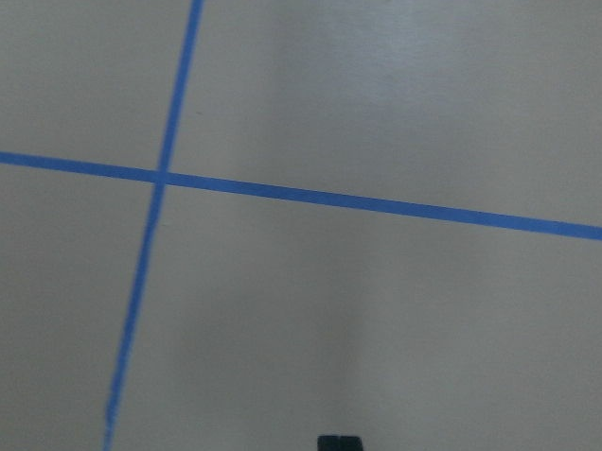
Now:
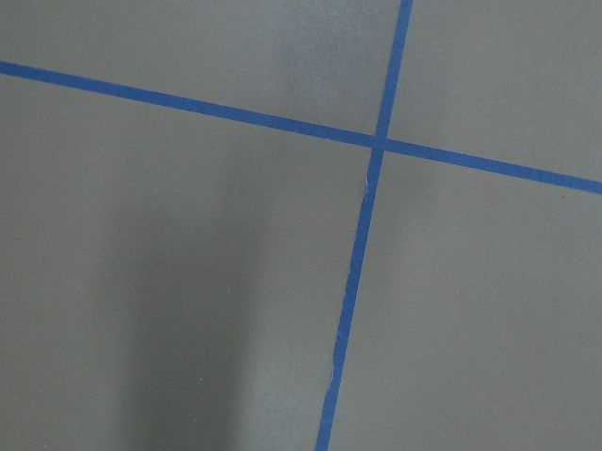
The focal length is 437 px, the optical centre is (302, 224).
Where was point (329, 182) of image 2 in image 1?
[491, 268]
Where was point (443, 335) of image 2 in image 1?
out of view
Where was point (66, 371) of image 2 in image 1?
out of view
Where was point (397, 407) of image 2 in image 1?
out of view
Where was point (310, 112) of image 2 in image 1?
[470, 196]
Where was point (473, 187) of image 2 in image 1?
out of view
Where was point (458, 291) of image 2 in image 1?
out of view
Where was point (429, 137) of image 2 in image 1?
[594, 220]
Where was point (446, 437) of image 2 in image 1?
out of view
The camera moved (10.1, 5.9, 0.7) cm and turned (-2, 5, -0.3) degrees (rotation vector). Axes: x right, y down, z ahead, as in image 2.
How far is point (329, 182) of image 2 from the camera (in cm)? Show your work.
Same point in image 1: (491, 268)
Lens distortion: small
Corrected for the turn = (491, 268) rotated by (2, -5, 0.3) degrees = (447, 252)
Disparity in x = 447 − 329 = 118 px
Pixels from centre = 447 − 302 = 145 px
Depth = (focal length × move right − pixels from centre × move ahead) ÷ disparity = (437 × 10.1 − 145 × 0.7) ÷ 118 = (4413.7 − 101.5) ÷ 118 = 4312.2 ÷ 118 = 36.5 cm
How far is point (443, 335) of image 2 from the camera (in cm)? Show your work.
Same point in image 1: out of view, so can't triangulate
Estimated depth ≈ 36.7 cm
